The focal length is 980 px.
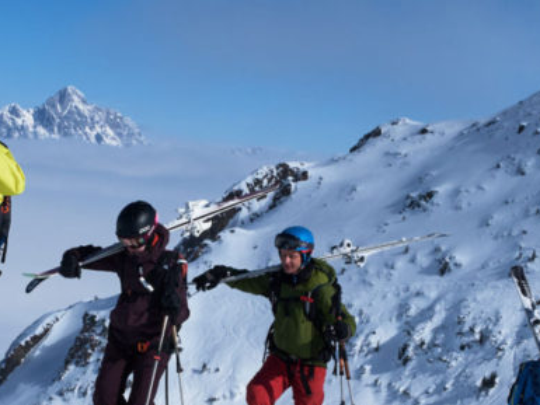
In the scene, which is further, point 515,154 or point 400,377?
point 515,154

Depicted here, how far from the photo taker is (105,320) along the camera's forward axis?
105 ft

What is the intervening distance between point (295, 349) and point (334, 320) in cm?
43

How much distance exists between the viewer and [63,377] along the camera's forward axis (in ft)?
100

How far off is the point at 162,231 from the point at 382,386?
59.7 ft

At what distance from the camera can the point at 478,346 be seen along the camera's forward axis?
81.5 ft

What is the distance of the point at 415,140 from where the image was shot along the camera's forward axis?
43.2 metres

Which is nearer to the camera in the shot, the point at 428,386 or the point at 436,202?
the point at 428,386

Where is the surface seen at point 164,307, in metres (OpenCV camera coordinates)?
(-0.83, 0.82, 7.62)

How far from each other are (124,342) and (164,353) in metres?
0.35

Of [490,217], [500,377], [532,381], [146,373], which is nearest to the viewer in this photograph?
[146,373]

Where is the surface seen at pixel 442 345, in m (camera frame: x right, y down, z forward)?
(4.38, 3.67, 25.50)

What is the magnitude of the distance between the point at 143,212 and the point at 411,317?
20374 mm

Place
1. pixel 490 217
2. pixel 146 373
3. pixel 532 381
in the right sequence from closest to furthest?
pixel 146 373 → pixel 532 381 → pixel 490 217

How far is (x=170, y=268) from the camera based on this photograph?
305 inches

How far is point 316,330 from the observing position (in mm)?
8503

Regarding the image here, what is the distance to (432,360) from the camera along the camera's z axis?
25184 millimetres

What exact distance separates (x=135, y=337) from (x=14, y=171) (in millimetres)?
1916

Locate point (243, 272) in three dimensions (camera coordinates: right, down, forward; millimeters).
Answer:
(-267, 686, 9570)

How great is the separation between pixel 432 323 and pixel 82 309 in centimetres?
1436

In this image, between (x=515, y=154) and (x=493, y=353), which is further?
(x=515, y=154)

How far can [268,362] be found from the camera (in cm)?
882

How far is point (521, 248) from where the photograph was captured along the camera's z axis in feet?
95.2
